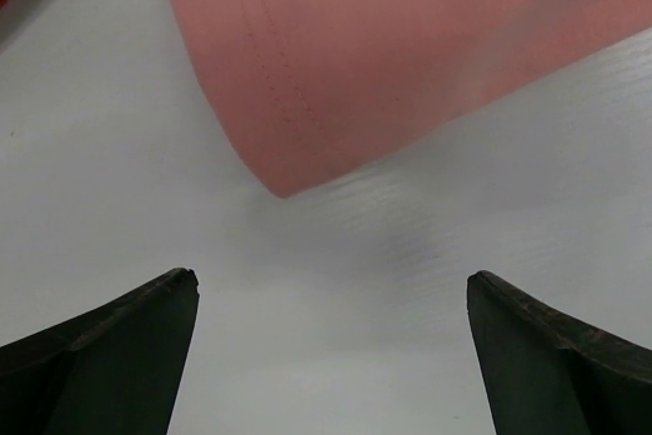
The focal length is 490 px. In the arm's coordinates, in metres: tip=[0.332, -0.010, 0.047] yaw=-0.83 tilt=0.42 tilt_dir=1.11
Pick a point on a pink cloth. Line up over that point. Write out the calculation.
Pink cloth: pixel (342, 33)
Where the gripper would land: (349, 221)
Offset right in the picture: about 0.003 m
Offset up in the picture: about 0.068 m
Picture right, in the arm's axes = (cos(yaw), sin(yaw)) = (cos(-0.83), sin(-0.83)) = (0.675, -0.738)
Picture up, in the arm's axes = (-sin(yaw), cos(yaw)) = (0.738, 0.675)
Move = offset right * picture right + offset up * picture up = 0.003 * (0.675, -0.738) + 0.068 * (0.738, 0.675) = (0.052, 0.044) m
Target = tip + move = (0.332, -0.010) + (0.052, 0.044) = (0.384, 0.034) m
Length of the move = sqrt(0.052^2 + 0.044^2) = 0.068 m
Lined up already (within 0.02 m)? 0.068 >= 0.02, so no
